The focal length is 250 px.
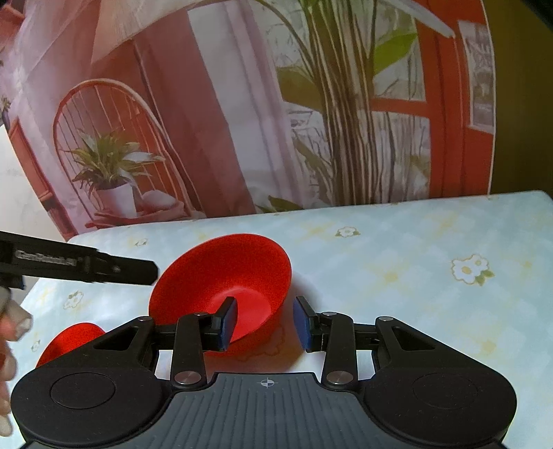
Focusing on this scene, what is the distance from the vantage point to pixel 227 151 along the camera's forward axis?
38.5 cm

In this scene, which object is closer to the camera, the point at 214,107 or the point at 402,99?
the point at 402,99

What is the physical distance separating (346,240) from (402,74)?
216 mm

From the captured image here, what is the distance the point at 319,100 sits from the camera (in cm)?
29.0

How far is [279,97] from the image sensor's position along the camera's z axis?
305mm

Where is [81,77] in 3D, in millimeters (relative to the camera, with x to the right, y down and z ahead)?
(-359, -321, 330)

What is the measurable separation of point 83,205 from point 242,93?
0.577 metres

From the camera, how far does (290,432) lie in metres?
0.040

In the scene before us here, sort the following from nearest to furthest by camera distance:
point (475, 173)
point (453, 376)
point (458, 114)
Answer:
point (453, 376), point (458, 114), point (475, 173)

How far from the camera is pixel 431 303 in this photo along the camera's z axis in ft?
0.569

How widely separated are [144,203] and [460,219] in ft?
1.827

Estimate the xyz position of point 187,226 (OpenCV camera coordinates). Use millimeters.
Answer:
(-120, -22, 388)

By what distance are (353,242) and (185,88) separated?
0.316m

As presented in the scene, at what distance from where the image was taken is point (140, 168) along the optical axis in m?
0.451

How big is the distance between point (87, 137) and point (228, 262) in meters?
0.489

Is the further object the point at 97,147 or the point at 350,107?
the point at 97,147

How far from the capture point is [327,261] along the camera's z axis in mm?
249

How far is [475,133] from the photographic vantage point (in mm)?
232

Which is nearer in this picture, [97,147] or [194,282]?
[194,282]

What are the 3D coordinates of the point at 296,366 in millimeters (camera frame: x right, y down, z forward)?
(23, 91, 173)

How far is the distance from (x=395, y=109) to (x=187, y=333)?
0.325 m

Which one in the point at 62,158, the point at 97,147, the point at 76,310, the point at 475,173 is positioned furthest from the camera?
the point at 62,158

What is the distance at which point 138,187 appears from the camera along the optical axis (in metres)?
0.485
